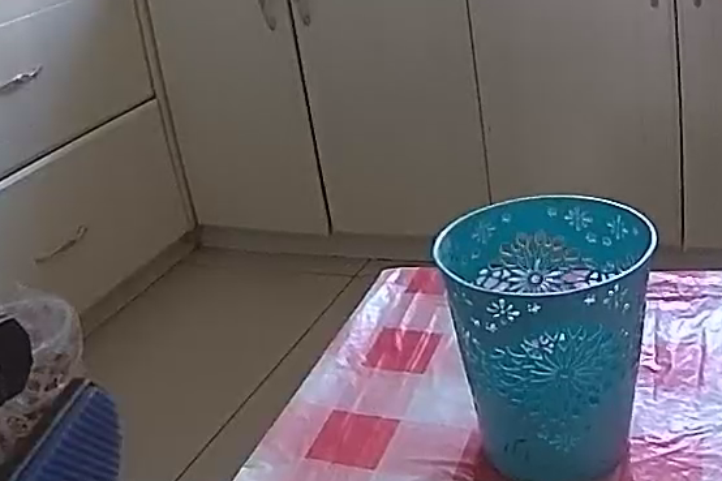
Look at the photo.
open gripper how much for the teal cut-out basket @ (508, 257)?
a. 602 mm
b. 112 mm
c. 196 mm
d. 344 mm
b
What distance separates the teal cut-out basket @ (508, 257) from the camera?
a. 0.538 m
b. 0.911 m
a
